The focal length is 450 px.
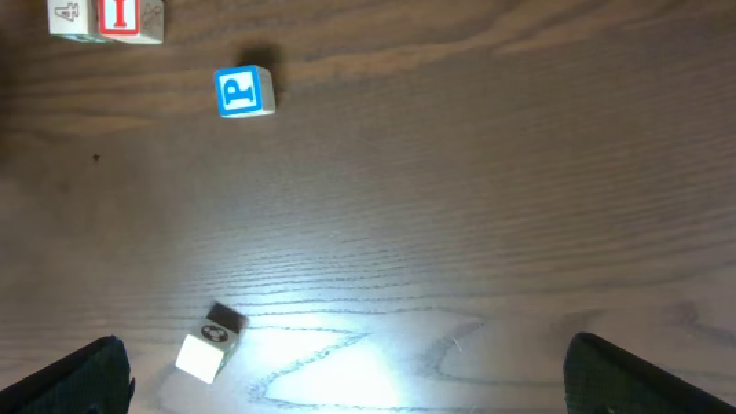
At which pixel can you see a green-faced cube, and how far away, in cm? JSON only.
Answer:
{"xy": [70, 11], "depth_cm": 28.5}

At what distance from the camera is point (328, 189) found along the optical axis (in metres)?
0.320

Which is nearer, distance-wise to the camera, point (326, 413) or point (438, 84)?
point (438, 84)

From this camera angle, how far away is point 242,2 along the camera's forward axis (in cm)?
30.4

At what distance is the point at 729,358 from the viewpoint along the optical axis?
312mm

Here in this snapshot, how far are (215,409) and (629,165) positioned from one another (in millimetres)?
358

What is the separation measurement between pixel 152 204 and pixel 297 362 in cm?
16.7

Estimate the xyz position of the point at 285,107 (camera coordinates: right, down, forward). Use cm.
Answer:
(-5.9, -7.0, 31.3)

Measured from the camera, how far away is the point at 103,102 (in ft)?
1.068

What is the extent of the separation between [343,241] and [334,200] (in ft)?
0.101

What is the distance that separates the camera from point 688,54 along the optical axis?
11.16 inches

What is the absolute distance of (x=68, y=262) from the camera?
0.351 meters

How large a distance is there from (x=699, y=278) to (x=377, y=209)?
0.216 metres

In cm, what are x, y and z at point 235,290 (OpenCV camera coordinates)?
(-10.2, 6.5, 34.0)

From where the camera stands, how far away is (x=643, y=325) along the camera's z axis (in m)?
0.314

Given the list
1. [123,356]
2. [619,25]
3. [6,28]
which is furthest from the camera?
[6,28]

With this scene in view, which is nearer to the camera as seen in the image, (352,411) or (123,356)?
(123,356)

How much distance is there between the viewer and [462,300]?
0.324m

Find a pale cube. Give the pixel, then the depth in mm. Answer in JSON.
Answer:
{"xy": [209, 343], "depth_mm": 319}
